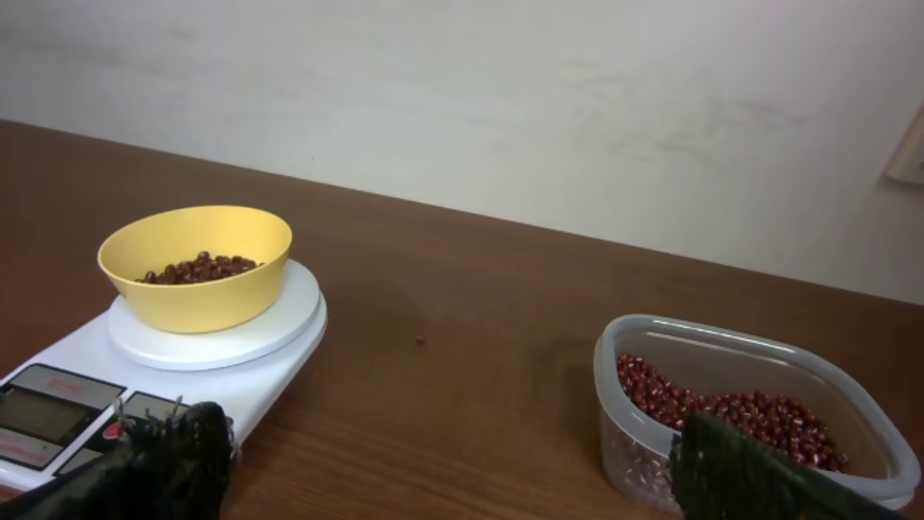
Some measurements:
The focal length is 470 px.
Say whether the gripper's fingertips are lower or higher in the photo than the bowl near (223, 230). lower
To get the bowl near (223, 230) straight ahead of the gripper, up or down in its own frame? down
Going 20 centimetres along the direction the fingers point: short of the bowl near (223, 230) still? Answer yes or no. yes
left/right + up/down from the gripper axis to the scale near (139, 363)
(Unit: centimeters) left 20.3 centimetres / down 11.1 centimetres
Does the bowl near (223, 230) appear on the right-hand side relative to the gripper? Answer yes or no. no
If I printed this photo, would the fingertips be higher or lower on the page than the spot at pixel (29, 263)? lower
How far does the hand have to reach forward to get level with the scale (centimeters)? around 16.7 centimetres
